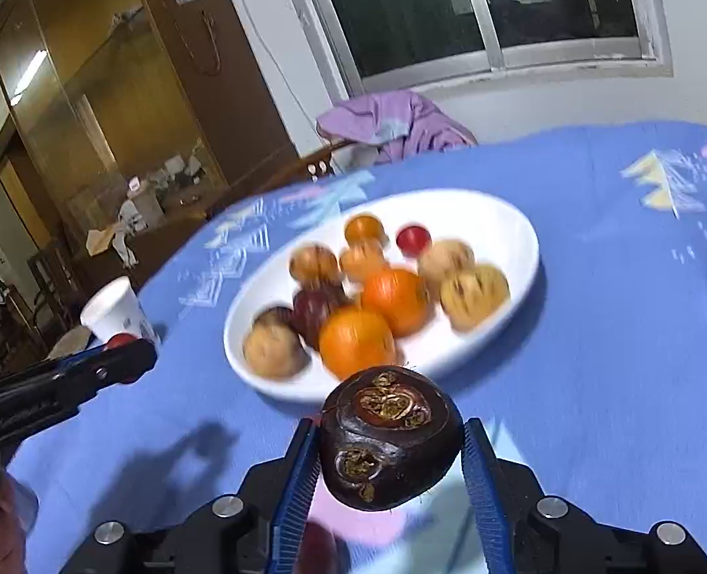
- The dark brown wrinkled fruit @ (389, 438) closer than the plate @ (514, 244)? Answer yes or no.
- yes
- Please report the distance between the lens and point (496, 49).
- I'd estimate 116.5 centimetres.
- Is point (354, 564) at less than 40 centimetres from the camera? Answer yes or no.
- yes
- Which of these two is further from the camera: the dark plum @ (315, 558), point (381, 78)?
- I'd go with point (381, 78).
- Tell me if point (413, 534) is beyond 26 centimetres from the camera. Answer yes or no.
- no
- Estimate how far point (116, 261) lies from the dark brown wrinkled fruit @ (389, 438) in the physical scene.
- Somewhere around 167.0 centimetres.
